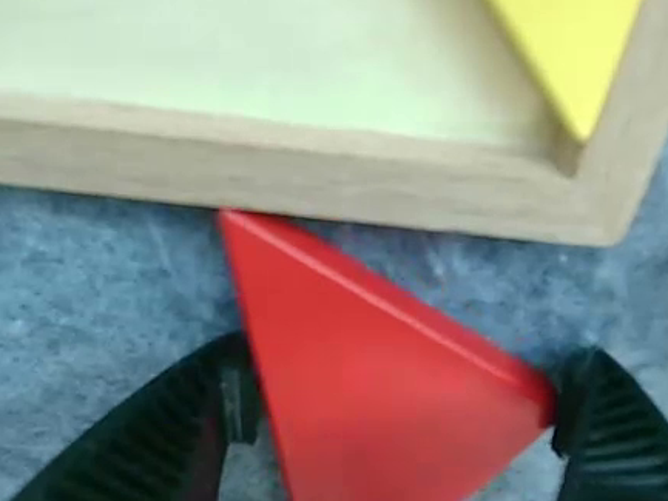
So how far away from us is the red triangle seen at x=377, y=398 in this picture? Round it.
11 centimetres
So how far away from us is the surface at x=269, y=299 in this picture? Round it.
10 centimetres
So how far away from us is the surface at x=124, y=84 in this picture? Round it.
9 centimetres
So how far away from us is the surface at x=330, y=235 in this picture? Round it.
10 centimetres
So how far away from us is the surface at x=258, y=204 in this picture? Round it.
9 centimetres
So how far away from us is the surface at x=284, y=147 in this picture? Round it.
9 centimetres
